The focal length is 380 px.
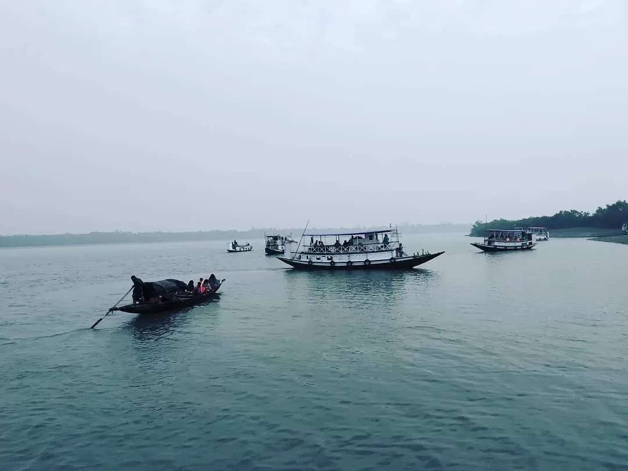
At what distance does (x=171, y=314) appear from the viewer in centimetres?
3250

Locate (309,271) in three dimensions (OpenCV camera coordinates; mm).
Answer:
(-813, 5884, 63250)

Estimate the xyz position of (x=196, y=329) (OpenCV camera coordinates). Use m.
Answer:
(-8.26, 6.62, 26.95)

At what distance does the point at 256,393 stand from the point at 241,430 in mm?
2853

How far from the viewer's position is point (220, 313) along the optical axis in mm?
32750

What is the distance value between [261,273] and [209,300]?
2678 centimetres

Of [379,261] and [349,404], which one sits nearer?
[349,404]

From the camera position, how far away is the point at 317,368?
18.3m

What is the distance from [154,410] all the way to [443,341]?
1533cm

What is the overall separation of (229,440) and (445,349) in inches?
503

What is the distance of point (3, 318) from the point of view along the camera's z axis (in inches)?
1312

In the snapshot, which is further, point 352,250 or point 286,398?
point 352,250

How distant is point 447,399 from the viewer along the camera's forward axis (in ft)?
47.7

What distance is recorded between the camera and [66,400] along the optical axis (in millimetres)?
15680

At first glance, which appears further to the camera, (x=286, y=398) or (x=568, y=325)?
(x=568, y=325)

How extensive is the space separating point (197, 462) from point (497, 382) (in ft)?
39.2

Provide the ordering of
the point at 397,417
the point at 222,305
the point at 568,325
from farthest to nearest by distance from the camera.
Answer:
the point at 222,305, the point at 568,325, the point at 397,417

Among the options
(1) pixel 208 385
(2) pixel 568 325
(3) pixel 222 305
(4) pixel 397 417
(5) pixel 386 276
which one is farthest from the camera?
(5) pixel 386 276

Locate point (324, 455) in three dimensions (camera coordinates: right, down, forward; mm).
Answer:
(297, 6414, 11203)

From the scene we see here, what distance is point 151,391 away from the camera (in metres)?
16.4

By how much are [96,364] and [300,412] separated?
12.7m

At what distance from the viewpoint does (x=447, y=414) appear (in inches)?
526

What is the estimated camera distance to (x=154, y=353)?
71.9 feet
